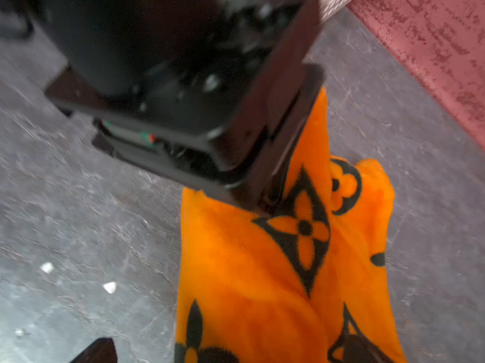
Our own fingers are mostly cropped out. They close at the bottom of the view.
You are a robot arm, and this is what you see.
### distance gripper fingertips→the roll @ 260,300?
0.043m

